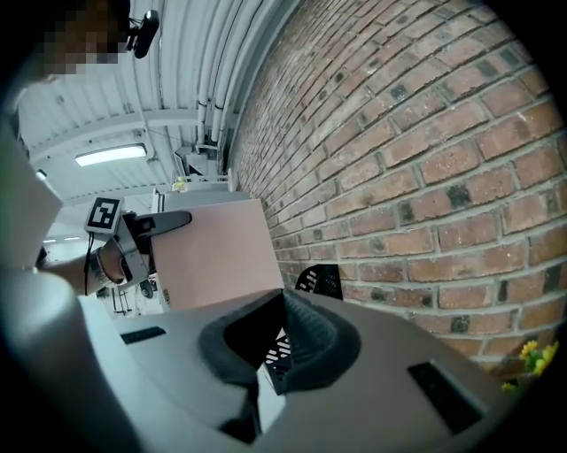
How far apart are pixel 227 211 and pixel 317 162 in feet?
1.009

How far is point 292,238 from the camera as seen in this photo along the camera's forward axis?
55.5 centimetres

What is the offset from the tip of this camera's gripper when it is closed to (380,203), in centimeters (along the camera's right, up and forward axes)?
(21.5, 9.9, 14.0)

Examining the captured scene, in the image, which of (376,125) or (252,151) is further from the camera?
(252,151)

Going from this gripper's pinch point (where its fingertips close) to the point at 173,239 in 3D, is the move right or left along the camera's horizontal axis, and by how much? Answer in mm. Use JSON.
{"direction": "left", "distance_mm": 187}

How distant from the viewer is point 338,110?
11.23 inches

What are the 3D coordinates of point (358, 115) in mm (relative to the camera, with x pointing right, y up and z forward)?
(184, 268, 245)

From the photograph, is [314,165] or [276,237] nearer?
[314,165]

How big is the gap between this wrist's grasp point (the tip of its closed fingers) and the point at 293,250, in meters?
0.456

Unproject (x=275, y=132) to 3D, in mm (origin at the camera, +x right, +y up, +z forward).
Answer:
(-38, 469, 591)

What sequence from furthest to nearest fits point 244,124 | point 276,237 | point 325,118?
point 244,124
point 276,237
point 325,118

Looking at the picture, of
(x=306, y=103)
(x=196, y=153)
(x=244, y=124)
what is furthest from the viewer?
(x=196, y=153)

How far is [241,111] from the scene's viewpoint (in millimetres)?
1146

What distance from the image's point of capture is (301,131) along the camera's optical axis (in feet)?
1.409

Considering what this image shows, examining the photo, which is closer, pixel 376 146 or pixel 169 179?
pixel 376 146

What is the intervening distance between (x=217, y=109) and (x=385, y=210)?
5.048 ft

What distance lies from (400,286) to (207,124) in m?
1.949

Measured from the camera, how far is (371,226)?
269 mm

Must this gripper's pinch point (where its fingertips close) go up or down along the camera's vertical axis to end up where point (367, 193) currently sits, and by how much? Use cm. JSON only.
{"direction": "up", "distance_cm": 12.6}

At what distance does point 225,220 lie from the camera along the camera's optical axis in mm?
251

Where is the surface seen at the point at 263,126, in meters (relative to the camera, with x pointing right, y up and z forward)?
(-0.116, 0.606, 0.700)

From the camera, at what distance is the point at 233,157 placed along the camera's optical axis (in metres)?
1.514

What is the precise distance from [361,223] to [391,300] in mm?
192

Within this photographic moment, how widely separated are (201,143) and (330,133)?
5.816 ft

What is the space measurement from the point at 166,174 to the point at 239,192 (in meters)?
2.557

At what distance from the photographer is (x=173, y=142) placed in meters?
1.488

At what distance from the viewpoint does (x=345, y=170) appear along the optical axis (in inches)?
12.17
